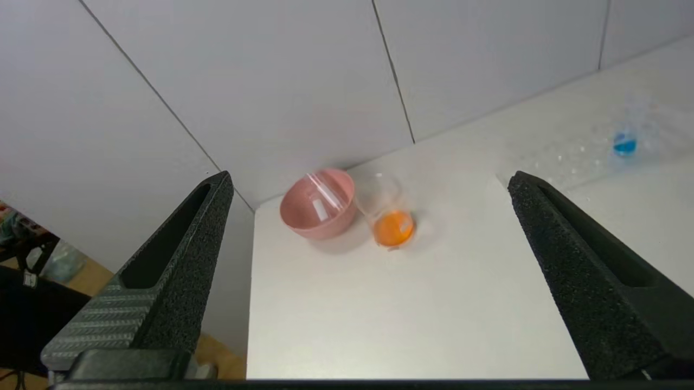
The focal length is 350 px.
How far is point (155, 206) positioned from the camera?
764 mm

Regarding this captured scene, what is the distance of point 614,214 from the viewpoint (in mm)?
501

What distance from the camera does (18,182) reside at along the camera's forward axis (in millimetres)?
667

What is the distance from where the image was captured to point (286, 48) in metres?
0.582

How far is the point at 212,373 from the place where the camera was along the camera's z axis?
1403mm

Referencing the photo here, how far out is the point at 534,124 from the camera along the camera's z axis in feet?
2.188

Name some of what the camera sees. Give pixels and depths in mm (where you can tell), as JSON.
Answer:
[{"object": "pink bowl", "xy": [316, 206], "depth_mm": 702}, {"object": "beaker", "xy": [389, 219]}]

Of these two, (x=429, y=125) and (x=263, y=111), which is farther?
(x=429, y=125)

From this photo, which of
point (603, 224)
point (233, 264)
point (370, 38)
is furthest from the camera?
point (233, 264)

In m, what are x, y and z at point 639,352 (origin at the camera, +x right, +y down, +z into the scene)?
(0.056, 0.030, 0.066)

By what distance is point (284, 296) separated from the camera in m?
0.617

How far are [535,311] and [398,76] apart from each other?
443mm

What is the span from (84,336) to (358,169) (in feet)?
2.333

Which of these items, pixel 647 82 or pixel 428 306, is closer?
pixel 428 306

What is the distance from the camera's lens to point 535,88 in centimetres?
70.2

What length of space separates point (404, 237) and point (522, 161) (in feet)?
0.831

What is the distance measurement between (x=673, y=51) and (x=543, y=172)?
0.381 meters

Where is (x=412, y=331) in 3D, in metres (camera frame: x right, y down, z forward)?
(0.098, 0.197, 0.496)
